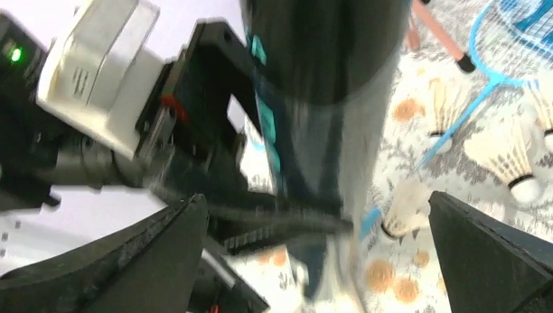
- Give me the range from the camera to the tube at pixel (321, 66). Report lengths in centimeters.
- 13.2 cm
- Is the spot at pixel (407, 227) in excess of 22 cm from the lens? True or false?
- True
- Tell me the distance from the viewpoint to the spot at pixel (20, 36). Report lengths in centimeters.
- 21.1 cm
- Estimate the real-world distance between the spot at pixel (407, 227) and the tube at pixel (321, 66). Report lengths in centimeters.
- 36.7 cm
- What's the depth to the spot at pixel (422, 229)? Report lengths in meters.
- 0.441 m
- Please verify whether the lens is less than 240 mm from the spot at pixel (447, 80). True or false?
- False
